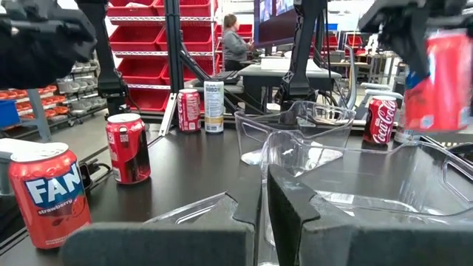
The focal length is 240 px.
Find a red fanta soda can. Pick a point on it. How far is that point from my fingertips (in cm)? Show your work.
Where the fingertips would meet: at (264, 174), depth ≈ 10.9 cm
Red fanta soda can: at (437, 95), depth ≈ 29.1 cm
Ahead = object depth - fingertip depth = 29.1 - 10.9 = 18.2 cm
Right of the fingertips ≈ 23.1 cm
Down from the fingertips ≈ -6.4 cm
Straight-line distance = √(ahead² + right² + down²) = √(18.2² + 23.1² + (-6.4)²) = 30.1 cm
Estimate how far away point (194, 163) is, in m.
0.56
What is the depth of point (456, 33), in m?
0.28
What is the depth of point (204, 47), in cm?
270.0
